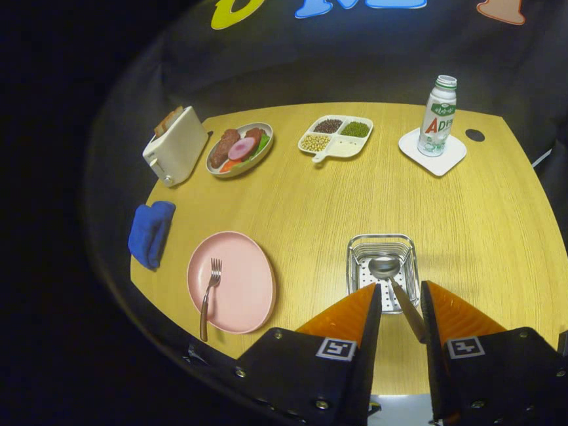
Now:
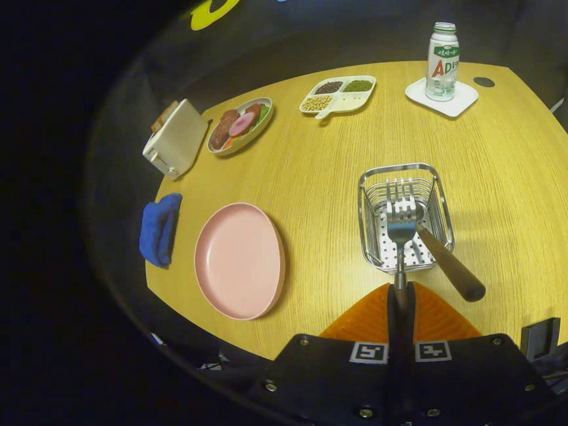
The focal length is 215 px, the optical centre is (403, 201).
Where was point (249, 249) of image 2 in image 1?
[242, 276]
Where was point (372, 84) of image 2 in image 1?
[369, 130]
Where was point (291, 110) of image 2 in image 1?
[290, 144]
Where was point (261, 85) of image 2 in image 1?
[264, 105]
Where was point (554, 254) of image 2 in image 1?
[511, 305]
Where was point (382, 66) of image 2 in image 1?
[381, 108]
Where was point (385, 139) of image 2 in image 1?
[374, 191]
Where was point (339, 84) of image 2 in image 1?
[338, 124]
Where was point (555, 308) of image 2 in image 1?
hidden
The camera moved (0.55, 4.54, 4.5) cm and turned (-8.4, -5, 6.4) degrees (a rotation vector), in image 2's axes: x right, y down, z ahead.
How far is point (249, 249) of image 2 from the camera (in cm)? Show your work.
Match in image 1: (242, 276)
Lens distortion: too large to triangulate
Depth: about 25.9 cm
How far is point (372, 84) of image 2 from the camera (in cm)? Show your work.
Match in image 1: (369, 130)
Lens distortion: too large to triangulate
Depth: about 43.2 cm
